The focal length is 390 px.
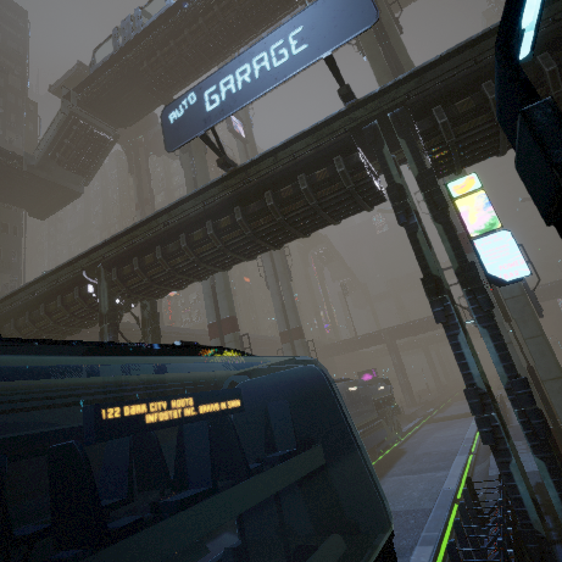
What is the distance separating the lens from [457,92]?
1119 cm

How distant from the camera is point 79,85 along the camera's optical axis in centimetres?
2817

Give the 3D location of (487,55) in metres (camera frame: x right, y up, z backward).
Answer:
(5.84, 6.48, -11.12)

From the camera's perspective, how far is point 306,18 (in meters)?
11.1

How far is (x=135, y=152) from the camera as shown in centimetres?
4870

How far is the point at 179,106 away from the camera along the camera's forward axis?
13.1m

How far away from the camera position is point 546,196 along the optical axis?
120 cm

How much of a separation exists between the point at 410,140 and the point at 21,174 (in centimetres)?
3387

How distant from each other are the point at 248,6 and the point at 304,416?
85.8 ft

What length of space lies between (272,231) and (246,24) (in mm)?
18591

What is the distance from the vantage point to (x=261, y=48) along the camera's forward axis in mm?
11783

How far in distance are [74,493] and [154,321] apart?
17.0m

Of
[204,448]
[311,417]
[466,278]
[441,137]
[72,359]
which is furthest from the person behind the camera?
[441,137]

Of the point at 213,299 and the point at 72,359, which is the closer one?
the point at 72,359

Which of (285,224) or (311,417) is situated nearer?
(311,417)

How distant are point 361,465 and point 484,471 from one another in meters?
18.4

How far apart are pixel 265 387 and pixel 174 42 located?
2683cm

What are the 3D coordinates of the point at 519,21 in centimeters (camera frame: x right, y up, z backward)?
(70, 77, -115)

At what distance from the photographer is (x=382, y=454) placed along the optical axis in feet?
107

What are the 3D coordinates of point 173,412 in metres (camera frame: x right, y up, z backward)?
(-0.94, -1.12, -3.41)

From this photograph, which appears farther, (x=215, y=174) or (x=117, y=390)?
(x=215, y=174)

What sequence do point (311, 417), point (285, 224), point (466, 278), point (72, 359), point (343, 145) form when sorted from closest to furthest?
point (72, 359) < point (311, 417) < point (466, 278) < point (343, 145) < point (285, 224)

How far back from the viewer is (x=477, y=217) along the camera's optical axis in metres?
11.0
